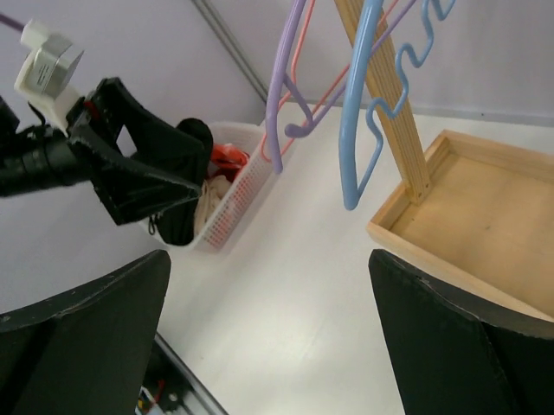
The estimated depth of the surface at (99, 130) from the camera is 13.2in.
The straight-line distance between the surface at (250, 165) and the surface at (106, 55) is 16.0in.
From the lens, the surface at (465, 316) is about 3.2in away.
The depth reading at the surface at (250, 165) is 30.2in.
